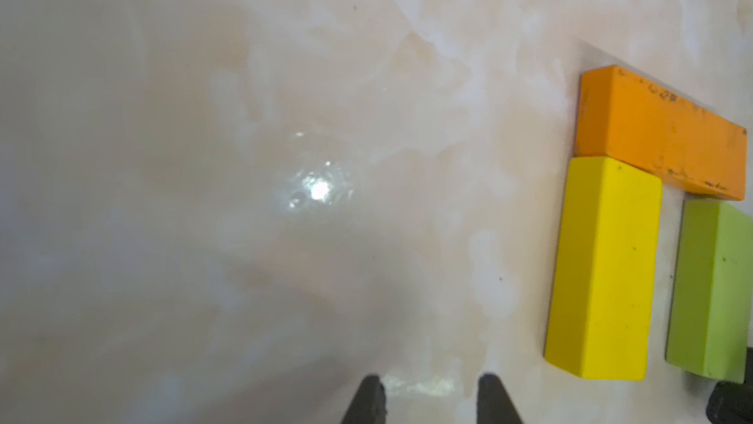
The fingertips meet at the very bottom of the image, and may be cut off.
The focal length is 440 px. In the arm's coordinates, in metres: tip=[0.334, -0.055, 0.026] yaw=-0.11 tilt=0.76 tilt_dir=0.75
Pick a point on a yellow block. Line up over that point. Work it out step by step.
Yellow block: pixel (604, 267)
Where the gripper would land: (397, 375)
Error right in the picture ≈ 0.061 m
Error up in the picture ≈ 0.021 m
Picture right, in the arm's axes = (cos(yaw), sin(yaw)) = (cos(-0.11), sin(-0.11)) = (0.994, -0.110)
Picture up, in the arm's axes = (-sin(yaw), cos(yaw)) = (0.110, 0.994)
Move = error right · picture right + error up · picture up = 0.061 · (0.994, -0.110) + 0.021 · (0.110, 0.994) = (0.063, 0.014) m
Target = tip + move = (0.334, -0.055) + (0.063, 0.014) = (0.397, -0.041) m
Distance to move = √(0.063² + 0.014²) = 0.065 m
Lined up before moving (within 0.02 m)? 0.065 ≥ 0.02, so no
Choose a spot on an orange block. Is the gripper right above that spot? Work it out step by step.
Orange block: pixel (639, 123)
Where the gripper would land: (397, 375)
Error right in the picture ≈ 0.081 m
Error up in the picture ≈ 0.062 m
Picture right, in the arm's axes = (cos(yaw), sin(yaw)) = (cos(-0.11), sin(-0.11)) = (0.994, -0.110)
Picture up, in the arm's axes = (-sin(yaw), cos(yaw)) = (0.110, 0.994)
Move = error right · picture right + error up · picture up = 0.081 · (0.994, -0.110) + 0.062 · (0.110, 0.994) = (0.087, 0.053) m
Target = tip + move = (0.334, -0.055) + (0.087, 0.053) = (0.421, -0.002) m
Distance to move = √(0.087² + 0.053²) = 0.102 m
Lined up (within 0.02 m)? 0.102 ≥ 0.02, so no
